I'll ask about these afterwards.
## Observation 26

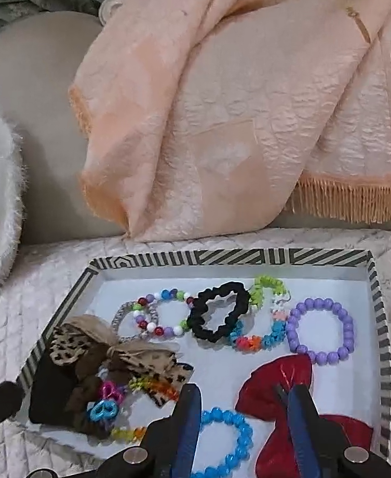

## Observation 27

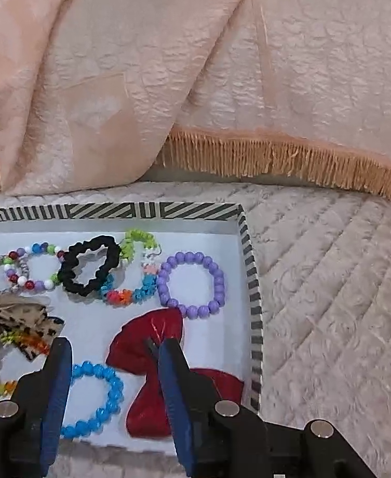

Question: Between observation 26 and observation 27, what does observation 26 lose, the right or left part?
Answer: right

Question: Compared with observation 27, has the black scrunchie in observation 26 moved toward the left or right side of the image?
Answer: right

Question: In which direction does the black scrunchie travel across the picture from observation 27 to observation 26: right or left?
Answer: right

